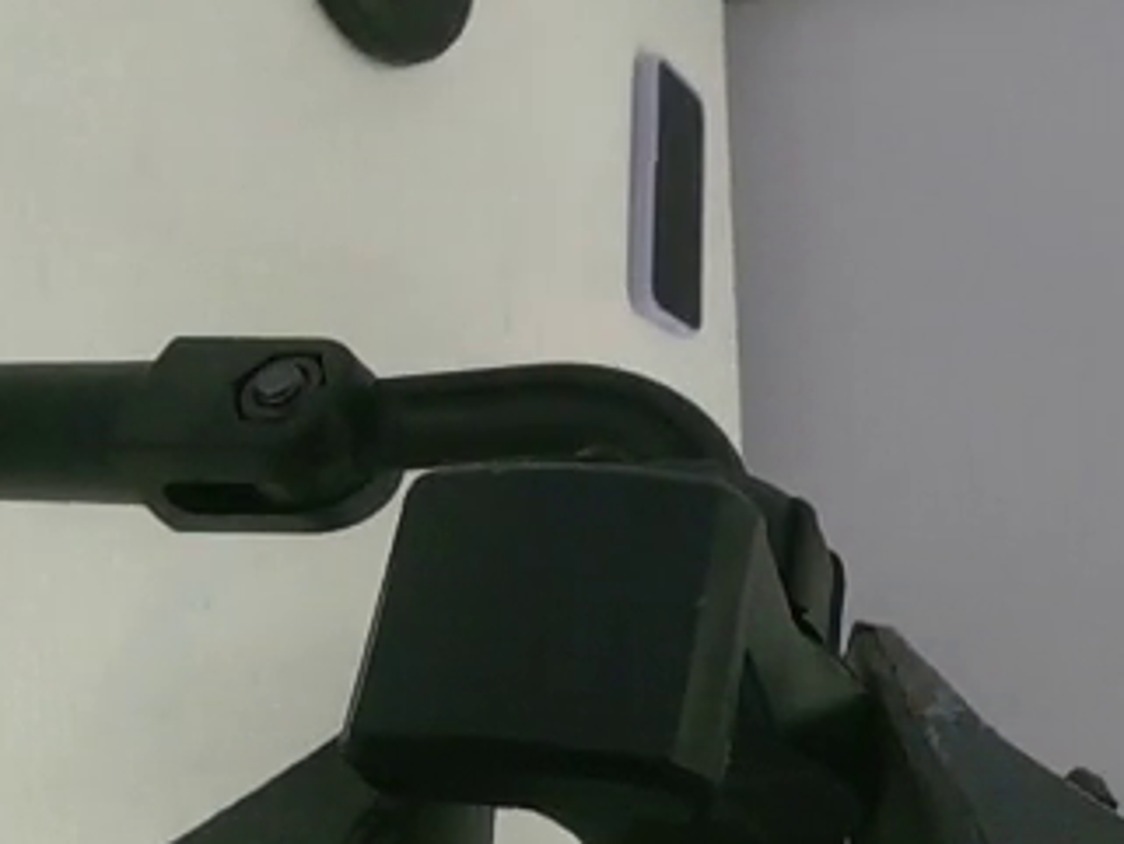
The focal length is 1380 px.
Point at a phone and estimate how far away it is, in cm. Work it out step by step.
Pixel: (667, 110)
Edge pixels: (664, 323), (669, 67)
Span in pixels = √((669 - 664)² + (323 - 67)²) = 256 px
Real span ≈ 14.8 cm
Distance = focal length · real span / span in pixels = 1380 · 14.8 / 256 = 79.8 cm
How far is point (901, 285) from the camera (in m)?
0.896
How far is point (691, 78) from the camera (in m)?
0.833
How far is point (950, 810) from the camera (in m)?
0.091
